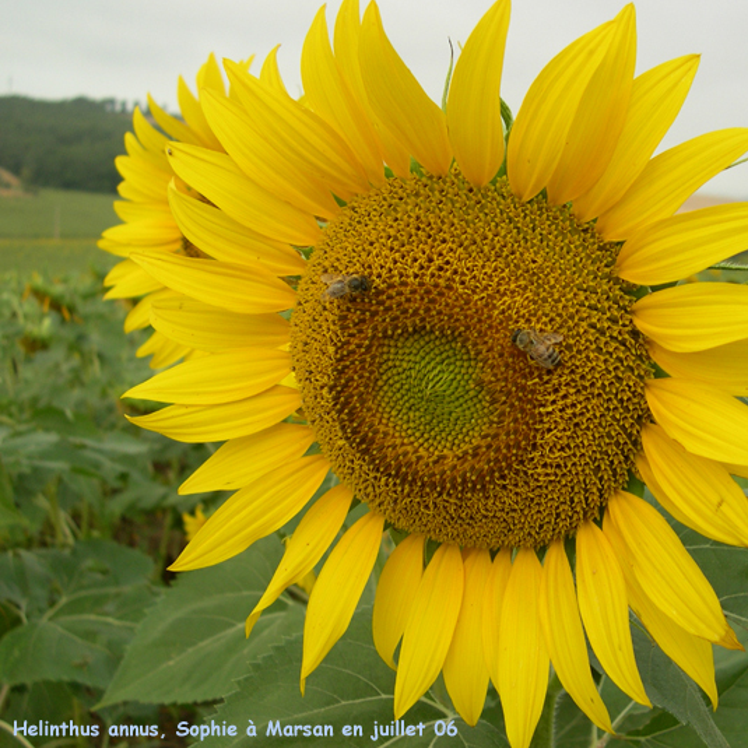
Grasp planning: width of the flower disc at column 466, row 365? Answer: Looks like 0.096 m.
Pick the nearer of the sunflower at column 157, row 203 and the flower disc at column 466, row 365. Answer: The flower disc, I think.
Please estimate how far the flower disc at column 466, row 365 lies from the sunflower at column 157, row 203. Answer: The distance is about 0.198 m.
